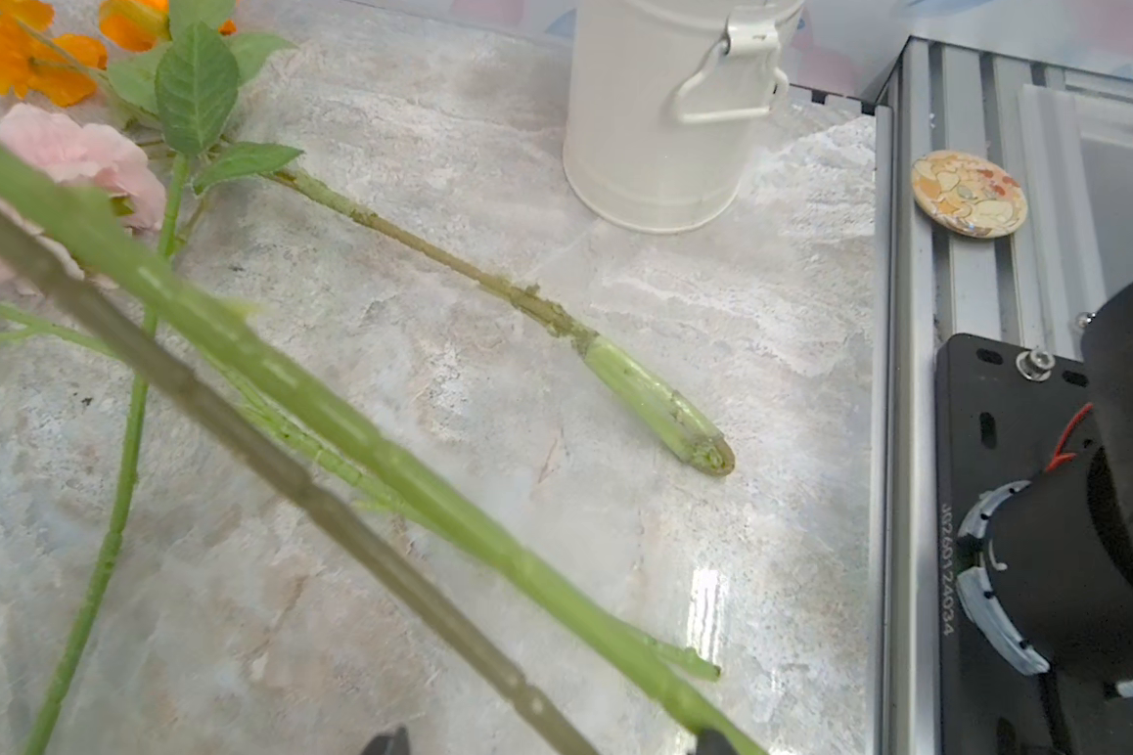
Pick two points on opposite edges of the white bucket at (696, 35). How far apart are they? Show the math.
Actual size ≈ 8.4 cm
Endpoints: (575, 27), (787, 42)
Size in the image = sqrt((787 - 575)^2 + (42 - 27)^2) = 213 px
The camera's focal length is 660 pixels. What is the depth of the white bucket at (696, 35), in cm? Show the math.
Distance = focal length * actual size / size in the image = 660 * 8.4 / 213 = 26.0 cm
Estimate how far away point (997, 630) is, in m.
0.22
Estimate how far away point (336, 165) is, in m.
0.33
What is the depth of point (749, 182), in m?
0.34
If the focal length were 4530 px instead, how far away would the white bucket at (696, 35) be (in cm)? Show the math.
Distance = focal length * actual size / size in the image = 4530 * 8.4 / 213 = 178.6 cm
